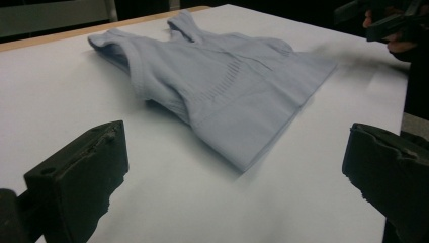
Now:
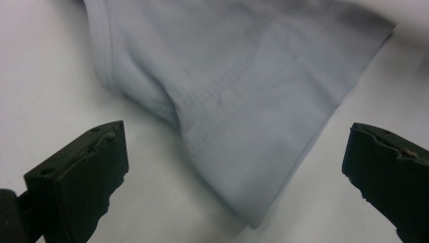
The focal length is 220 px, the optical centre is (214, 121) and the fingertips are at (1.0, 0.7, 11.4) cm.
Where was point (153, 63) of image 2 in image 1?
[169, 78]
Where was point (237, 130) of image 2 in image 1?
[227, 116]
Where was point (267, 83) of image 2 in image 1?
[246, 92]
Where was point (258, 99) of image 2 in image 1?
[240, 100]
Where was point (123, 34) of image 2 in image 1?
[150, 64]
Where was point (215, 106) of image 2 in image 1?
[210, 103]
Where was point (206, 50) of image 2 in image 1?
[203, 74]
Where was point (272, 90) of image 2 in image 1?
[250, 96]
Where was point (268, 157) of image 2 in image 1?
[250, 132]
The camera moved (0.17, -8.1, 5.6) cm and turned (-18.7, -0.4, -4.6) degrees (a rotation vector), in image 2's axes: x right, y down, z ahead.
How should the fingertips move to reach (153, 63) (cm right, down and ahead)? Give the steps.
In image 1: (169, 78)
Lens distortion: small
With the camera's turn undone = (169, 78) rotated by (18.7, 0.4, 4.6) degrees = (172, -9)
Disparity in y = -9 - 63 = -72 px
Pixels from centre = -9 - 121 = -130 px
Depth = (focal length · move down - pixels from centre · move ahead) / disparity = (220 · (-8.1) - (-130) · 5.6) / (-72) = (-1782 - (-728)) / (-72) = -1054 / (-72) = 14.6 cm
Right of the camera = (x - centre x) · depth / focal length = (153 - 214) · 14.6 / 220 = -4.0 cm
Down from the camera = (y - centre y) · depth / focal length = (63 - 121) · 14.6 / 220 = -3.8 cm
Offset = (right, down, depth) - fingertips = (-4.0, -3.8, 14.6) - (1.0, 0.7, 11.4) = (-5.0, -4.5, 3.2) cm
Between the fingers? no
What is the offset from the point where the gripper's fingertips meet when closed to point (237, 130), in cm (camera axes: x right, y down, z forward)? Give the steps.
In image 1: (227, 116)
Lens distortion: small
With the camera's turn undone = (227, 116) rotated by (18.7, 0.4, 4.6) degrees = (233, 42)
Disparity in y = 42 - 130 = -88 px
Pixels from centre = 42 - 121 = -79 px
Depth = (focal length · move down - pixels from centre · move ahead) / disparity = (220 · (-8.1) - (-79) · 5.6) / (-88) = (-1782 - (-442.4)) / (-88) = -1339.6 / (-88) = 15.2 cm
Right of the camera = (x - centre x) · depth / focal length = (237 - 214) · 15.2 / 220 = 1.6 cm
Down from the camera = (y - centre y) · depth / focal length = (130 - 121) · 15.2 / 220 = 0.6 cm
Offset = (right, down, depth) - fingertips = (1.6, 0.6, 15.2) - (1.0, 0.7, 11.4) = (0.6, -0.1, 3.8) cm
Between the fingers? no
